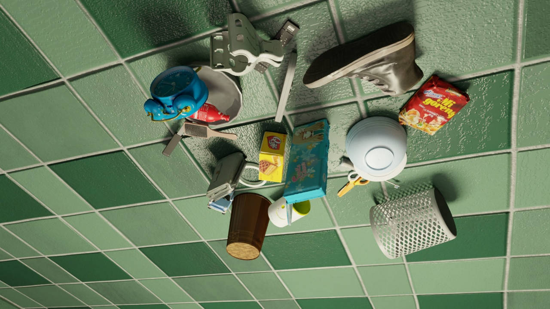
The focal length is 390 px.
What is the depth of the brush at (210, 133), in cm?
98.1
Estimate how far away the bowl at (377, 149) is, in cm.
94.3
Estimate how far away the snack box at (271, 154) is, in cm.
102.2
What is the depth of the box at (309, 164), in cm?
93.0
